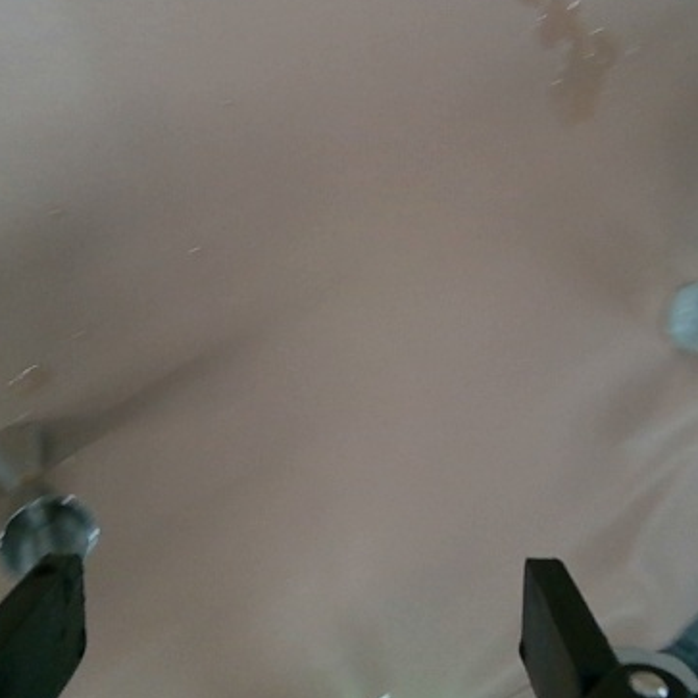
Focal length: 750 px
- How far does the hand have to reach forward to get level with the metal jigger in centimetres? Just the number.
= 30.1
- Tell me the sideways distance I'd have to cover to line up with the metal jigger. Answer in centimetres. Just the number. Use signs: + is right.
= -20.8
